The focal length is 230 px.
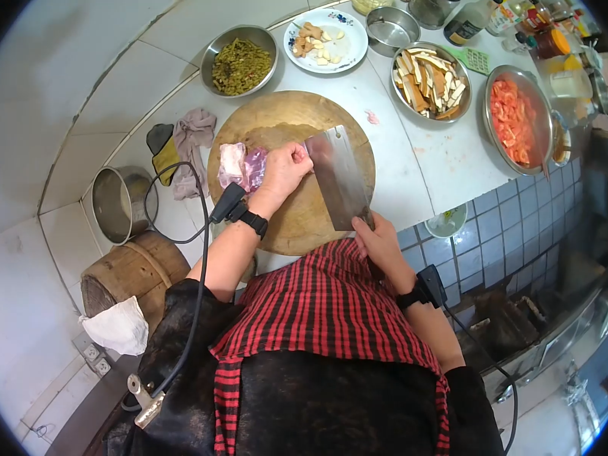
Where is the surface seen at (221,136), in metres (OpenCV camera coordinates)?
(-0.186, -0.207, 0.478)

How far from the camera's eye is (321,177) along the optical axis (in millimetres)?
455

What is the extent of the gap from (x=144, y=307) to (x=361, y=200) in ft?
1.82

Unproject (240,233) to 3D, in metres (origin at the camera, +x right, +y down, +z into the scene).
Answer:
(-0.098, 0.008, 0.355)

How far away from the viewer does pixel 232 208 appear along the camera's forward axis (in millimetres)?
355

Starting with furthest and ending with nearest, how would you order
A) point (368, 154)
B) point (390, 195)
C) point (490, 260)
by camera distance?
point (490, 260), point (390, 195), point (368, 154)

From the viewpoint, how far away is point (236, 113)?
0.46 meters

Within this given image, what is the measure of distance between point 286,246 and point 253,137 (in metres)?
0.26

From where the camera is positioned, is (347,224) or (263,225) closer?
(263,225)

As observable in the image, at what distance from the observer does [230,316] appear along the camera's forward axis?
0.27m

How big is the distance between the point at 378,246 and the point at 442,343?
0.22 m

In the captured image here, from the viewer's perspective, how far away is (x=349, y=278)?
40.5 centimetres

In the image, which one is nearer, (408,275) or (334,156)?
(408,275)

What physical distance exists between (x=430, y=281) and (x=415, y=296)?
0.04m

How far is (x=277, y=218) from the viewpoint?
0.52 m

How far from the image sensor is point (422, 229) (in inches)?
50.21

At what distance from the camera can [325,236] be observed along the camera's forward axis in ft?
1.68

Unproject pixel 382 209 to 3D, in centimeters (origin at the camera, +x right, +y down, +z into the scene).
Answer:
(19.1, -4.4, 54.3)

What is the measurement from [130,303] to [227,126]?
0.47m

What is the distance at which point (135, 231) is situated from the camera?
1.756 ft

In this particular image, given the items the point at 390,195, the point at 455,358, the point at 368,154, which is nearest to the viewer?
the point at 455,358

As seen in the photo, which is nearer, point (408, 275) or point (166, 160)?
point (408, 275)

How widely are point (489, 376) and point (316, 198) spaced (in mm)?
1489
